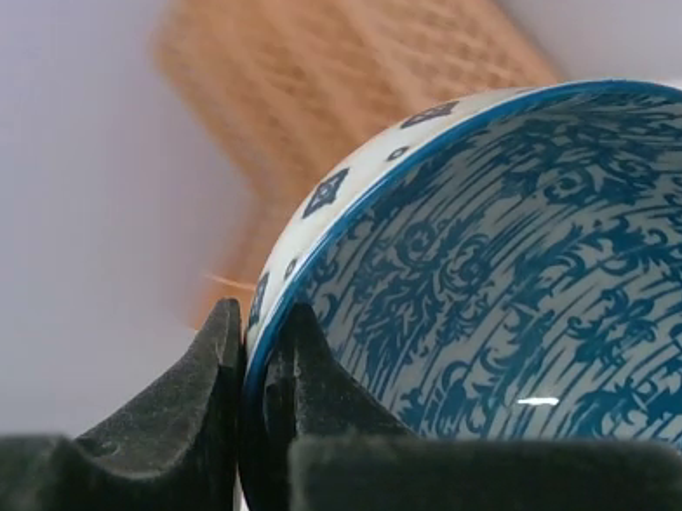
[INFO] farther of the point at (611, 209) and the point at (42, 296): The point at (42, 296).
[INFO] the point at (616, 405) distance from lens: 0.185 metres.
[INFO] larger camera distance the point at (284, 30) or the point at (373, 294): The point at (284, 30).
[INFO] camera depth of the point at (665, 278): 0.179 metres.
[INFO] true distance the point at (284, 30) to the point at (42, 296): 0.357 metres.
[INFO] the point at (322, 46) range from camera: 0.545 metres.
